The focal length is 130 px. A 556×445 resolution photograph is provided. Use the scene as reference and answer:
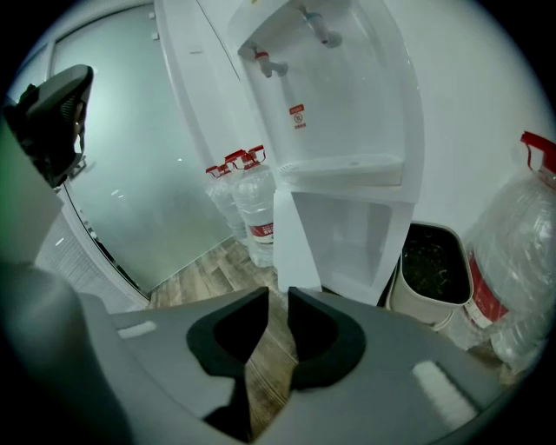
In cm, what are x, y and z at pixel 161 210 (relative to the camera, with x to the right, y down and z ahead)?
(-75.6, -6.5, 67.8)

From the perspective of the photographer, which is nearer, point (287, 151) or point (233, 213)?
point (287, 151)

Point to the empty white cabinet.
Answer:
(366, 243)

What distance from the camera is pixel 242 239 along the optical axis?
78.4cm

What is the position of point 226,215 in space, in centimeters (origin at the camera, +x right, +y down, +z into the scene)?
(-29.6, -3.2, 71.6)

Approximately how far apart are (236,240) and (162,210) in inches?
21.52

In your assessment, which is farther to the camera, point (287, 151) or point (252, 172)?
point (252, 172)

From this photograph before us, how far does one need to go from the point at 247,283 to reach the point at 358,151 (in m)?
0.646

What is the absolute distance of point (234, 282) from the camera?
24.24 inches

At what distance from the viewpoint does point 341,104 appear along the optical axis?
15.1cm

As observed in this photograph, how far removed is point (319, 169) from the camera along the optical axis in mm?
198

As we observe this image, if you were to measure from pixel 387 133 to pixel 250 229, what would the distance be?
531 millimetres

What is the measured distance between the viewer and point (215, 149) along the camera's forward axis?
2.477 ft

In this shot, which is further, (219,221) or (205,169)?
(219,221)

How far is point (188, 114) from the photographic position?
588 millimetres

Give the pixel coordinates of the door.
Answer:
(295, 243)

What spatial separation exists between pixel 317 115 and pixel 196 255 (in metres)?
1.082

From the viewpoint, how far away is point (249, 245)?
653mm

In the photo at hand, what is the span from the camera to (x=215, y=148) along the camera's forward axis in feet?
2.464
